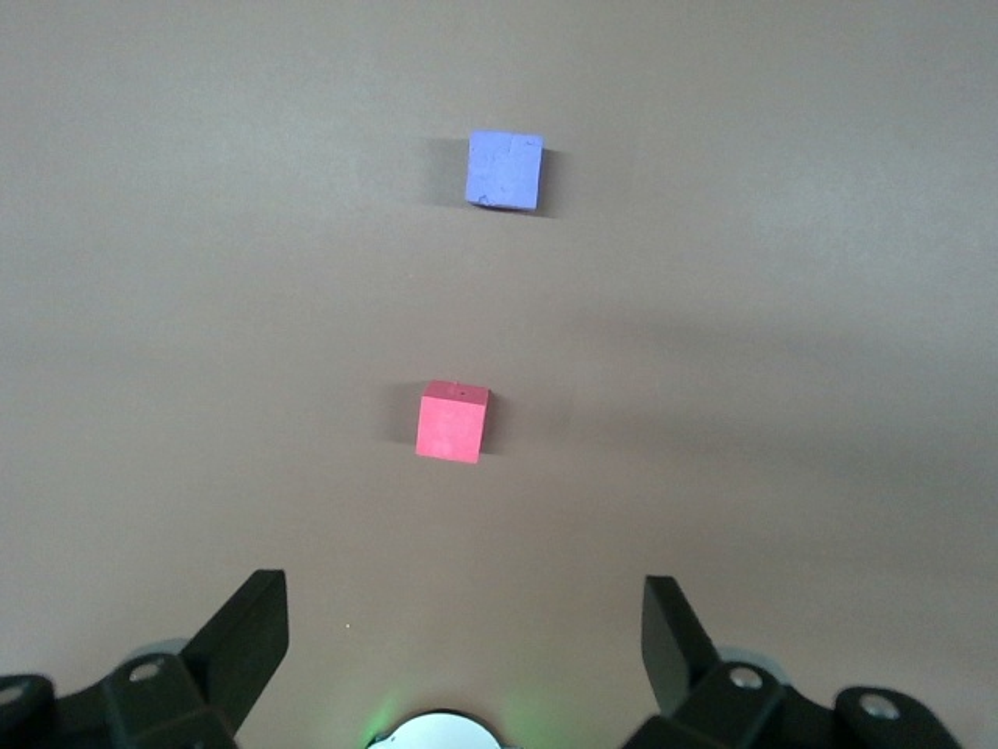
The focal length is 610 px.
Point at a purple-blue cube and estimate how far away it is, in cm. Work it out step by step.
Location: (504, 159)
Edge pixels: (501, 206), (507, 133)
Span in pixels = √((507 − 501)² + (206 − 133)²) = 73 px
Physical span ≈ 6.0 cm
Distance from the camera = focal length × physical span / span in pixels = 610 × 6.0 / 73 = 50.1 cm
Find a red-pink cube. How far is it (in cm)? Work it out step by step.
Location: (452, 409)
Edge pixels: (445, 459), (457, 382)
Span in pixels = √((457 − 445)² + (459 − 382)²) = 78 px
Physical span ≈ 7.8 cm
Distance from the camera = focal length × physical span / span in pixels = 610 × 7.8 / 78 = 61.0 cm
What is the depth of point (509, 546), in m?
0.66
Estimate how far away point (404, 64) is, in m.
0.55
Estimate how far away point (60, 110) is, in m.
0.56
